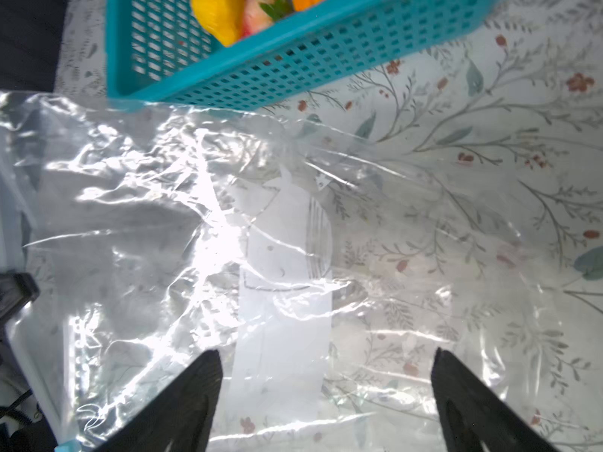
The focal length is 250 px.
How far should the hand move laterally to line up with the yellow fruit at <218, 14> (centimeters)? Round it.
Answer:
11 left
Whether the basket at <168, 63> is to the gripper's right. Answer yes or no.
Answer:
no
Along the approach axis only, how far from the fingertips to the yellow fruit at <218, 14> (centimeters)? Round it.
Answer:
27
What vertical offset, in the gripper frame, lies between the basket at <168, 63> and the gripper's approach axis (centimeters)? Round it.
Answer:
11 up
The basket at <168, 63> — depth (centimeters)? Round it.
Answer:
27
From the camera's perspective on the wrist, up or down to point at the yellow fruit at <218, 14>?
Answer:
up
